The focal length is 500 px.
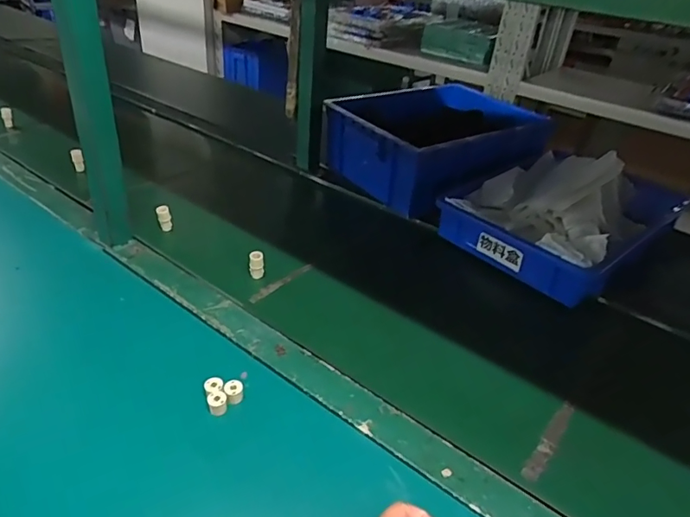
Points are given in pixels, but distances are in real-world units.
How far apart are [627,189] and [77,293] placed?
956 millimetres

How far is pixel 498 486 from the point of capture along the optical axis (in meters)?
0.495

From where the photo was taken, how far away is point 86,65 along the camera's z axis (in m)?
0.631

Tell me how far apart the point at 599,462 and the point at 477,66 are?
6.549 feet

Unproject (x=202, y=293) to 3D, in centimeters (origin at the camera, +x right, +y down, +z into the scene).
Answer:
(-20.0, 4.9, 70.3)

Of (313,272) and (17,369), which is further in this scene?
(313,272)

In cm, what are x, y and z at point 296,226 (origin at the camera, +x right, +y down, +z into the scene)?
(-10.4, -6.9, 106.3)

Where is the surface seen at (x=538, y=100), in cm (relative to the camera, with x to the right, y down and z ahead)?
(88.2, -72.0, 228.3)

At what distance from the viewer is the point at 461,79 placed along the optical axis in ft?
7.316

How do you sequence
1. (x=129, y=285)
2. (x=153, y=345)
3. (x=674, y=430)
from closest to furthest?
(x=153, y=345) → (x=129, y=285) → (x=674, y=430)

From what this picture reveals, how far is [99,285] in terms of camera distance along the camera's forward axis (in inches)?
27.55

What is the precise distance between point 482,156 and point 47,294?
723 mm

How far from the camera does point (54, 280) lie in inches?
27.60

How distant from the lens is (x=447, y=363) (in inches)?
25.97

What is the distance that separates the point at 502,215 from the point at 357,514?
21.79 inches

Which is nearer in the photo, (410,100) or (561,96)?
(410,100)

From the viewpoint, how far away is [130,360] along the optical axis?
604 millimetres

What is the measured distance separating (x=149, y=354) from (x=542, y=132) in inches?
32.16

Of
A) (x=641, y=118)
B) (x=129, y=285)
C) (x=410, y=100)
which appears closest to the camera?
(x=129, y=285)

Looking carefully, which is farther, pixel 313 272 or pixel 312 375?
pixel 313 272

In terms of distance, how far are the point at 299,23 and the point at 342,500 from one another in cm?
80.2

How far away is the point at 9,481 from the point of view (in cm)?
46.7

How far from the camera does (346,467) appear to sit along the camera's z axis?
0.505m
